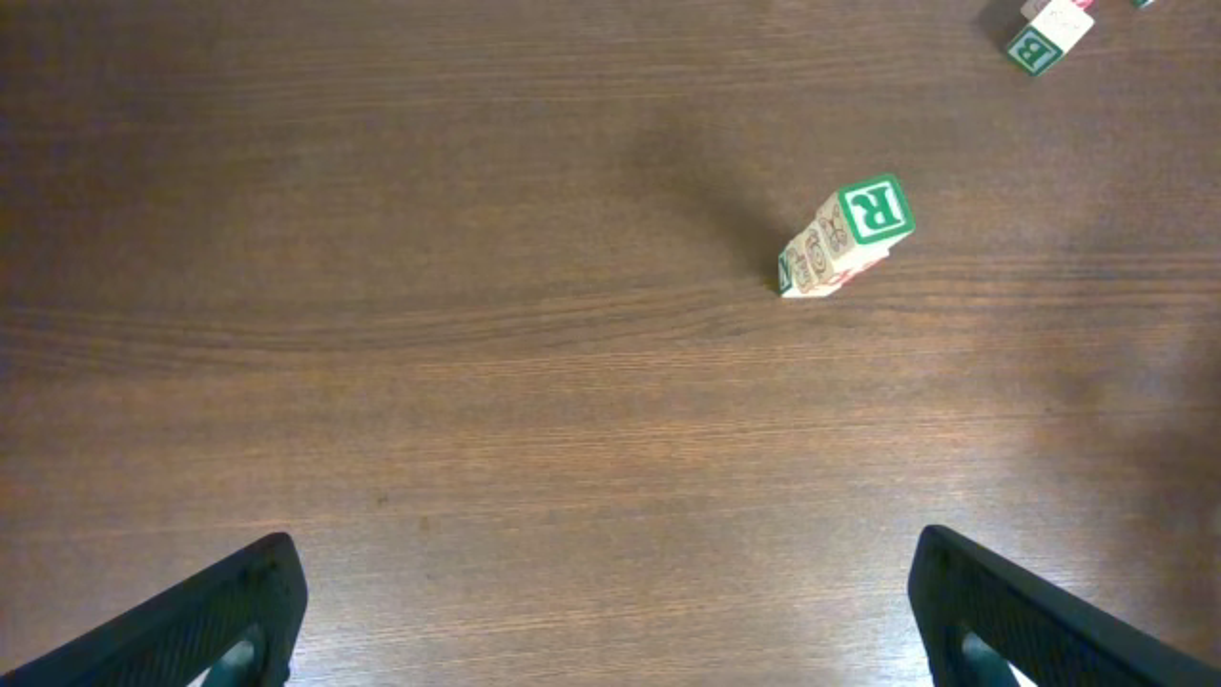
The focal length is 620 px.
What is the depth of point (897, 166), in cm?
41.8
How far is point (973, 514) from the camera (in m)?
0.384
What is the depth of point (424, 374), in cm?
39.8
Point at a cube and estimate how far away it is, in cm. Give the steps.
Position in the image: (863, 222)
Edges: (821, 209), (862, 271)
Size in the image = √((862 - 821)² + (271 - 209)²) = 74 px
True size ≈ 3.7 cm
Distance from the camera = focal length × true size / size in the image = 620 × 3.7 / 74 = 31.0 cm
